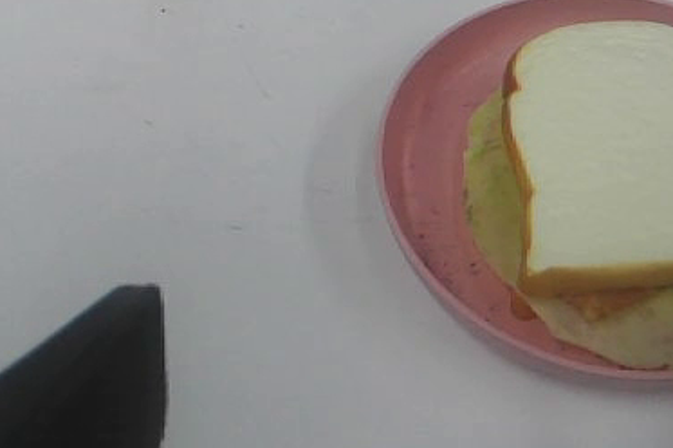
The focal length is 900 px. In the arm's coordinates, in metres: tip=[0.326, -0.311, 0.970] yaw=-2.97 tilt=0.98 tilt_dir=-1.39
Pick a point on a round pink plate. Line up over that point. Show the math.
Round pink plate: at (439, 94)
Where the gripper would land: below the image
Offset right in the image ≈ 0.009 m
Offset up in the image ≈ 0.223 m
Image right, in the arm's axes = (cos(yaw), sin(yaw)) = (cos(-2.97), sin(-2.97)) = (-0.985, -0.171)
Image up, in the arm's axes = (-sin(yaw), cos(yaw)) = (0.171, -0.985)
Move = offset right × image right + offset up × image up = 0.009 × (-0.985, -0.171) + 0.223 × (0.171, -0.985) = (0.029, -0.221) m
Goal = tip + move = (0.326, -0.311) + (0.029, -0.221) = (0.355, -0.532) m
Distance to move = √(0.029² + (-0.221)²) = 0.223 m
Lined up already (within 0.02 m)? 0.223 ≥ 0.02, so no
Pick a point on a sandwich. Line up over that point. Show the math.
Sandwich: at (646, 167)
Where the gripper would land: below the image
Offset right in the image ≈ 0.093 m
Offset up in the image ≈ 0.151 m
Image right, in the arm's axes = (cos(yaw), sin(yaw)) = (cos(-2.97), sin(-2.97)) = (-0.985, -0.171)
Image up, in the arm's axes = (-sin(yaw), cos(yaw)) = (0.171, -0.985)
Move = offset right × image right + offset up × image up = 0.093 × (-0.985, -0.171) + 0.151 × (0.171, -0.985) = (-0.066, -0.165) m
Goal = tip + move = (0.326, -0.311) + (-0.066, -0.165) = (0.260, -0.476) m
Distance to move = √((-0.066)² + (-0.165)²) = 0.178 m
Lined up already (within 0.02 m)? 0.178 ≥ 0.02, so no
